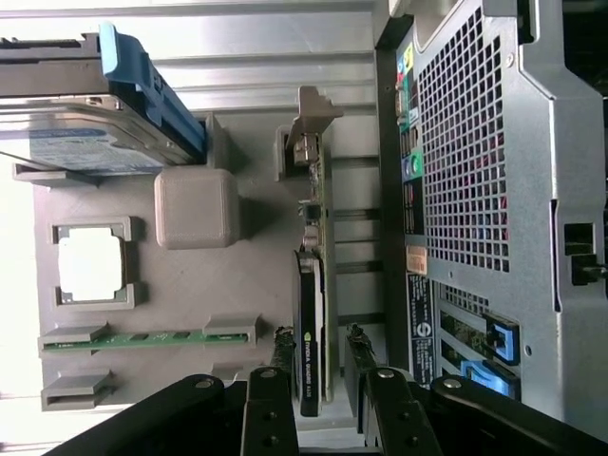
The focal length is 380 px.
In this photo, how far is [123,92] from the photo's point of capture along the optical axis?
0.128 m

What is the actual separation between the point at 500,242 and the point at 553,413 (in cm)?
6.2

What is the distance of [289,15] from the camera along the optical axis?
28.0 centimetres

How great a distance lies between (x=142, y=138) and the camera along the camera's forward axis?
0.174 metres

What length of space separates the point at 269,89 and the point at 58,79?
0.577ft

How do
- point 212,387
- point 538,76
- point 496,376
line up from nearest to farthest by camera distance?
1. point 212,387
2. point 538,76
3. point 496,376

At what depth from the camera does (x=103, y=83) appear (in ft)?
0.405

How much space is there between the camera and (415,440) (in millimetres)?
75

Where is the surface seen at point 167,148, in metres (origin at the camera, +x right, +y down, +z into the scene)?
(-0.071, -0.044, 0.196)

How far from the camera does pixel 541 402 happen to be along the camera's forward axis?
0.415ft

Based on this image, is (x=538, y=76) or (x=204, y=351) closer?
(x=538, y=76)

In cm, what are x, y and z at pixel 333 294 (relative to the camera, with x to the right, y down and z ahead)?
(1.9, 3.8, 22.8)

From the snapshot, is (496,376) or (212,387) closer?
(212,387)

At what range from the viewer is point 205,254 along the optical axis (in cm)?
27.5

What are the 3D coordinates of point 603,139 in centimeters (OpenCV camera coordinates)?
(9.4, -2.9, 11.6)

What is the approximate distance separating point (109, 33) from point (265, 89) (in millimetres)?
175

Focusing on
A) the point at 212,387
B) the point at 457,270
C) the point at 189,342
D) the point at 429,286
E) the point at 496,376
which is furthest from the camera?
the point at 429,286

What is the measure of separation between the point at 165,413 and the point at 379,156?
22.4 cm

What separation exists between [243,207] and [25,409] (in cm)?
22.6

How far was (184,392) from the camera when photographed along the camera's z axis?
94 mm

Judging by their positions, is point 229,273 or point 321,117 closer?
point 321,117

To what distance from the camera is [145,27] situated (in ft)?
0.910

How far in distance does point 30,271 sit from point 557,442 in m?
0.325
